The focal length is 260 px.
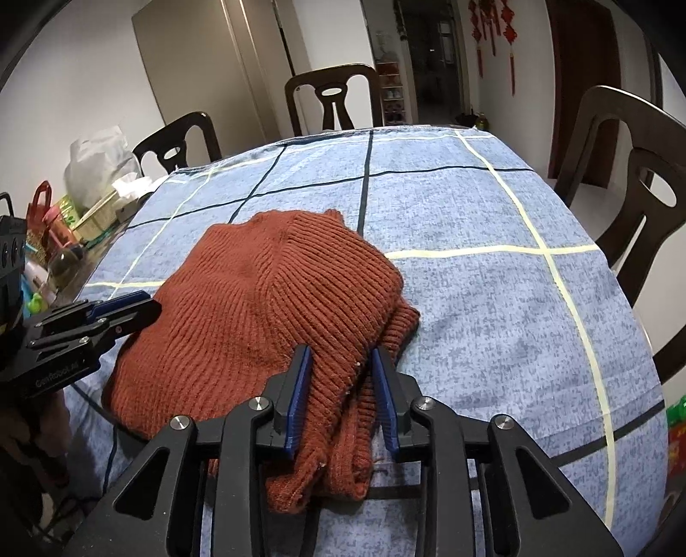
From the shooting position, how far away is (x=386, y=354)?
4.39 inches

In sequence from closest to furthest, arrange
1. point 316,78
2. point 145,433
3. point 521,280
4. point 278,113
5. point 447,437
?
point 447,437 → point 145,433 → point 521,280 → point 316,78 → point 278,113

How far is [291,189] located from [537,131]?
7.709 feet

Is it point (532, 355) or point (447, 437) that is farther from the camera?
point (532, 355)

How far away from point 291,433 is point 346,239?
0.395 feet

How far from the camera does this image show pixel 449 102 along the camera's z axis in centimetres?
268.0

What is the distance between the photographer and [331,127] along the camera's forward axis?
38.99 inches

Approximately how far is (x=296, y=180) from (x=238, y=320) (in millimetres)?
258

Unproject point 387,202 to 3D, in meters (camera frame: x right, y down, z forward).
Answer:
(0.048, -0.086, 0.253)

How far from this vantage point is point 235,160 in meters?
0.47

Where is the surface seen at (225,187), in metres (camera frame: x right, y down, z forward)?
(-0.195, -0.170, 0.394)

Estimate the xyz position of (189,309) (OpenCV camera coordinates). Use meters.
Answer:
(-0.094, 0.014, 0.146)

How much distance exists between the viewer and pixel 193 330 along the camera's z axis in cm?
13.5

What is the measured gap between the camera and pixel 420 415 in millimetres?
73

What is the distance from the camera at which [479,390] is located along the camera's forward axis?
0.380ft

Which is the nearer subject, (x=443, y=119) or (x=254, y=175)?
(x=254, y=175)

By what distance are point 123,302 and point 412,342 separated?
0.706 ft

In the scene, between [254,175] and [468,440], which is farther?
[254,175]

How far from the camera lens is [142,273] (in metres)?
0.28

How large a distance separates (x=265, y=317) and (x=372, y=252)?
0.07 m

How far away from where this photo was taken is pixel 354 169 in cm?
32.5

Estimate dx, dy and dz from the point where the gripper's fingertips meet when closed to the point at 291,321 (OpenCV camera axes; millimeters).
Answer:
(-26, -20, 1)

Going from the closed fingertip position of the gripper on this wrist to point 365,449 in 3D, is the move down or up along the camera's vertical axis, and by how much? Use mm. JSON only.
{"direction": "down", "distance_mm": 35}

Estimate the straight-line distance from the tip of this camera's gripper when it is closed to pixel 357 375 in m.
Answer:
0.01

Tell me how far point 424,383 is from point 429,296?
0.06m

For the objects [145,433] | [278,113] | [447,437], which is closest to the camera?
[447,437]

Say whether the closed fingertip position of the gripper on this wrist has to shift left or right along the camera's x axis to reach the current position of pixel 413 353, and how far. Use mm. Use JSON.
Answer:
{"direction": "right", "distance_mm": 40}
